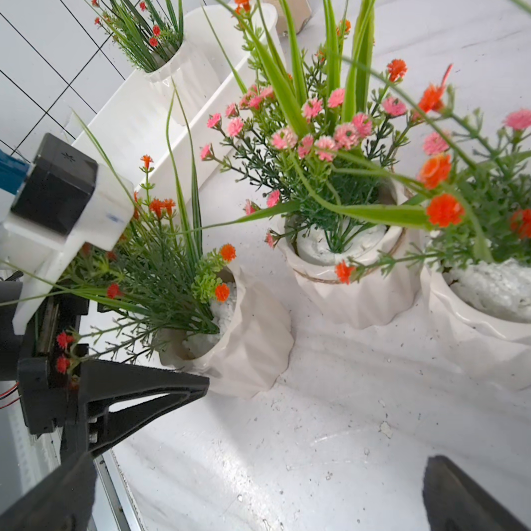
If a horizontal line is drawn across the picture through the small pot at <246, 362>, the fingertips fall below it.
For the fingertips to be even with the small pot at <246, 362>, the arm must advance 0.121 metres.
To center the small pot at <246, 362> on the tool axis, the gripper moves 0.009 metres left and 0.062 metres down.
